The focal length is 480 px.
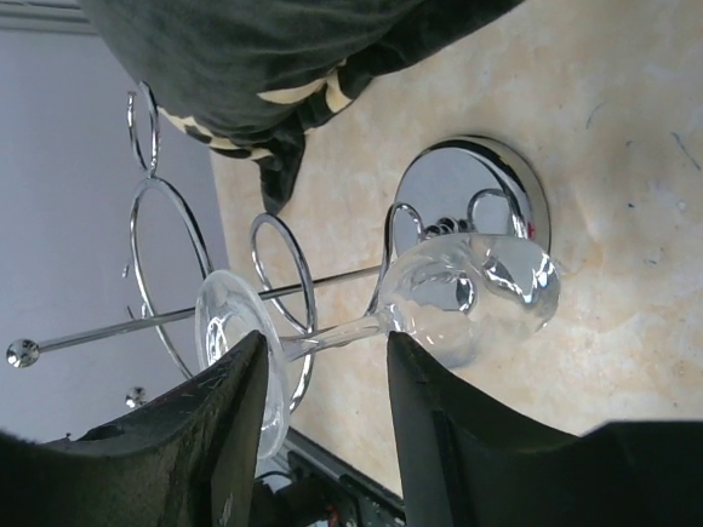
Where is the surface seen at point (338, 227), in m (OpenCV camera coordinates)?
(-0.014, -0.041, 0.536)

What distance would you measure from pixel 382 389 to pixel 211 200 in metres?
0.556

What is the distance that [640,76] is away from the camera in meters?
0.261

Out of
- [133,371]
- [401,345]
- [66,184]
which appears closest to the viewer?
[401,345]

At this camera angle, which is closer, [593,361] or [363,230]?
[593,361]

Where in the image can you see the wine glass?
(464, 294)

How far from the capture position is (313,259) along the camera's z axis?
600 millimetres

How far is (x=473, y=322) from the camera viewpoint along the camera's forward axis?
0.717 feet

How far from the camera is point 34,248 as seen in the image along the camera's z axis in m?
0.751

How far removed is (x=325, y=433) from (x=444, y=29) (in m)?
0.527

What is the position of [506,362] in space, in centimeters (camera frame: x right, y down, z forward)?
(12.2, 7.8, 37.4)

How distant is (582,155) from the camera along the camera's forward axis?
295 millimetres

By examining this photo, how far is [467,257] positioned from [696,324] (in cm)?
14.3

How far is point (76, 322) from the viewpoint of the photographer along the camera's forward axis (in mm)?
786

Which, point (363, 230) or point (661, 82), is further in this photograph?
point (363, 230)

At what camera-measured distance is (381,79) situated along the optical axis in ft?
1.424

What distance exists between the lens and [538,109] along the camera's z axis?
0.313 metres

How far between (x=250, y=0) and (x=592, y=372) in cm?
33.1
